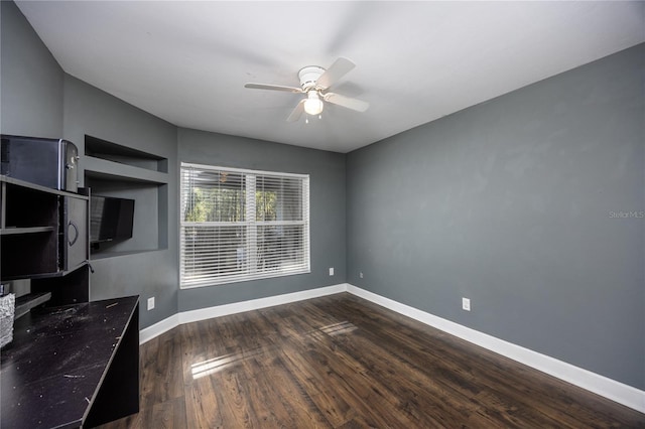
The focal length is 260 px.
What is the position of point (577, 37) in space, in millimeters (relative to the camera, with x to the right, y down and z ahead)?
(1718, -1189, 1743)

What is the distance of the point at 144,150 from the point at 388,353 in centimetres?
338

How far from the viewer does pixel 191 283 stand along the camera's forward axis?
11.2 feet

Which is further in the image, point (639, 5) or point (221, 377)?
point (221, 377)

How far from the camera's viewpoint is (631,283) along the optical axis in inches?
72.7

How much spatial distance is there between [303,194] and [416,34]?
9.69 feet

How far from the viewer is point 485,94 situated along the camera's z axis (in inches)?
99.4

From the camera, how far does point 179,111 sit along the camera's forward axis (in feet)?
9.34

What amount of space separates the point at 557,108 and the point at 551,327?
1879 millimetres

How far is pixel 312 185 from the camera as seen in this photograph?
440 cm

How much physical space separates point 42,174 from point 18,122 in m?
0.56

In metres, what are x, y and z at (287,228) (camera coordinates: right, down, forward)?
(-0.57, 0.22, 4.22)

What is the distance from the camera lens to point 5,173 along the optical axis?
121cm

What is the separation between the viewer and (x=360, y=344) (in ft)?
9.03

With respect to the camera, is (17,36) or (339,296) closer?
(17,36)

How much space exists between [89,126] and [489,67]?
346cm

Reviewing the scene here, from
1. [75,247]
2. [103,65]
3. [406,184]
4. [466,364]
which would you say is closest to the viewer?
[75,247]

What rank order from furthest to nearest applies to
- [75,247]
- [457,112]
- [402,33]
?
[457,112] > [402,33] > [75,247]

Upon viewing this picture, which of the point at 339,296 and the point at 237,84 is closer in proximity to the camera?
the point at 237,84

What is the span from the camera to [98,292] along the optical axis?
95.9 inches

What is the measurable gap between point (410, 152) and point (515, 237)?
1.63m

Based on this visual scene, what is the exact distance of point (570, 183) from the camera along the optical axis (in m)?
2.13

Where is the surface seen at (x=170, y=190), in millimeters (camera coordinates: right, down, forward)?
(-1877, -293, 3209)
